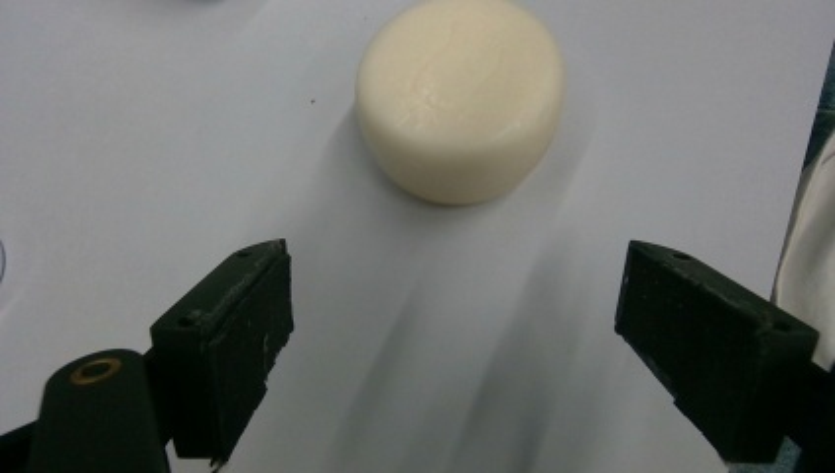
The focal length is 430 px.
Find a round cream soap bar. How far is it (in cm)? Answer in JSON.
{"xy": [459, 77], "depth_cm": 12.8}
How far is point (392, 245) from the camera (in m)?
0.152
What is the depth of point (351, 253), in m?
0.152
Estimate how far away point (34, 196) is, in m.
0.172
